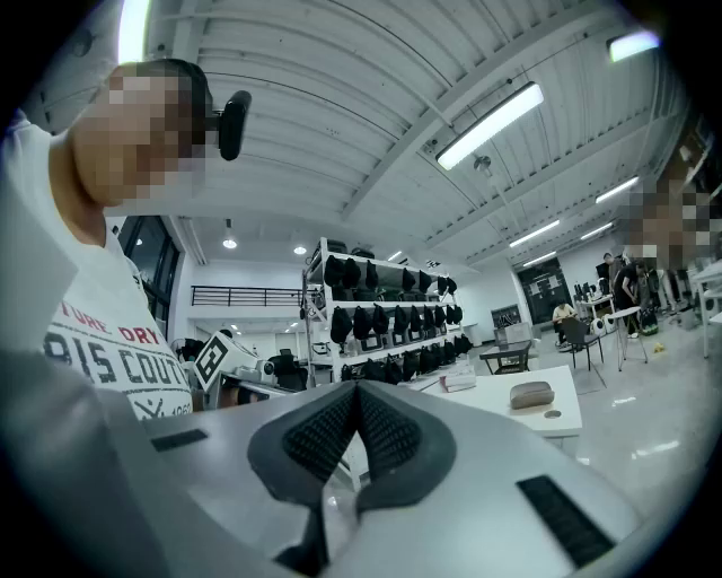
From where this photo was taken, how far away is the surface at (298, 163)? No need to be exact. -> Roughly 1.5 m.
Is the surface at (371, 219) out past 1 m from the camera? -> Yes.
When you look at this picture and think about how far things are from the camera, which would you say is nearer, the surface at (273, 216) or the surface at (465, 370)? -> The surface at (465, 370).
How far off is the surface at (465, 370) from the surface at (480, 199)? No need to be exact. -> Roughly 2.7 m.
Tell me the distance between the camera and the surface at (507, 253). No need to be exact. -> Roughly 4.0 m.
What's the additional depth of the surface at (480, 199) compared with the surface at (476, 377)? No need to be exact. -> Roughly 1.3 m.
